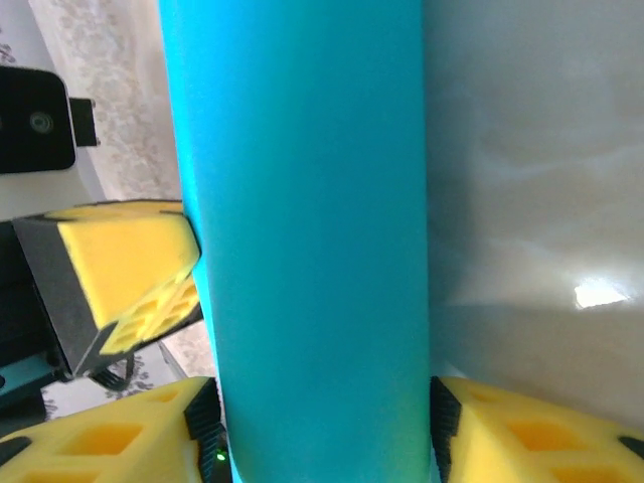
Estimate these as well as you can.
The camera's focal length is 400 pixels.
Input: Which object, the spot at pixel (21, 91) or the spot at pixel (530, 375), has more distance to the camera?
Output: The spot at pixel (21, 91) is the farther one.
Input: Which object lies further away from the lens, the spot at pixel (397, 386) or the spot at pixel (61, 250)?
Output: The spot at pixel (61, 250) is the farther one.
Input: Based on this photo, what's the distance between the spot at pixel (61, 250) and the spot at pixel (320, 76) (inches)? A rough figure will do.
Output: My estimate is 4 in.
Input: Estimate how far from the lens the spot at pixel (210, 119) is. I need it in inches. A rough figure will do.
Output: 3 in.
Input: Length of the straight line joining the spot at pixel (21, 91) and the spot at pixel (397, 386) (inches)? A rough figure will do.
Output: It's about 7 in.
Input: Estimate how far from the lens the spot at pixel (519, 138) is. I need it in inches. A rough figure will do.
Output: The spot at pixel (519, 138) sits about 3 in away.
